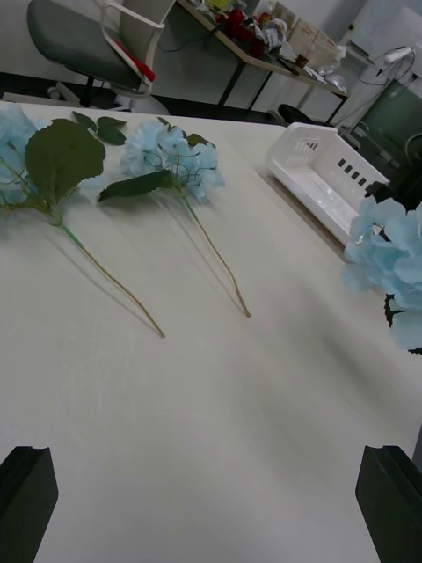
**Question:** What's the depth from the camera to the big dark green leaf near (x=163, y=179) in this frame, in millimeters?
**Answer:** 463 mm

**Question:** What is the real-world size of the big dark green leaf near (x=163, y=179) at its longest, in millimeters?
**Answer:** 102 mm

